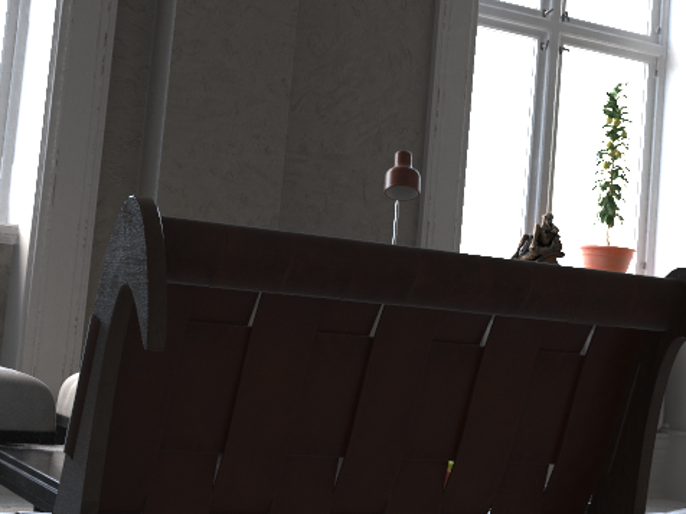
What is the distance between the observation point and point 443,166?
5092 millimetres

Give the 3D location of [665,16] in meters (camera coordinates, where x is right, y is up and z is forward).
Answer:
(1.57, 1.17, 6.18)

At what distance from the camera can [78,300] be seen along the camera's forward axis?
4374 mm

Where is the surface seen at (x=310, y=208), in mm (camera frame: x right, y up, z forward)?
(-123, 187, 4839)

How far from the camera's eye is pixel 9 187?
4664 mm

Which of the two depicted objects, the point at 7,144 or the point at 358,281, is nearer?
the point at 358,281

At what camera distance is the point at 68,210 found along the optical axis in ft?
14.3

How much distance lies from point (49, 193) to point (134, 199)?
3605 mm

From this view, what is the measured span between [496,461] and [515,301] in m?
0.16

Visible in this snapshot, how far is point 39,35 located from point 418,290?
383cm

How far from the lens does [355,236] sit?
4929 mm

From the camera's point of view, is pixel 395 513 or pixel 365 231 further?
pixel 365 231

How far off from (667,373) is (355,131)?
3.89 meters

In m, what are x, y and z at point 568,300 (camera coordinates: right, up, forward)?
(0.18, -0.03, 1.02)

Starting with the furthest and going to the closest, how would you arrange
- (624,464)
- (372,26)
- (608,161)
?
(608,161) > (372,26) > (624,464)

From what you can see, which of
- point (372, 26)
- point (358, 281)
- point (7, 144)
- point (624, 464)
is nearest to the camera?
point (358, 281)

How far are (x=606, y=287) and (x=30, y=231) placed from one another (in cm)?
354

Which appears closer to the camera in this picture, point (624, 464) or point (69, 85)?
point (624, 464)

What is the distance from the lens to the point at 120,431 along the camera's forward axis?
92 cm

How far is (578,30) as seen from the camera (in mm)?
5928

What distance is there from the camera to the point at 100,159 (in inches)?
174

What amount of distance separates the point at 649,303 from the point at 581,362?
84mm

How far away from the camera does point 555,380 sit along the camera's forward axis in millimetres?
1094
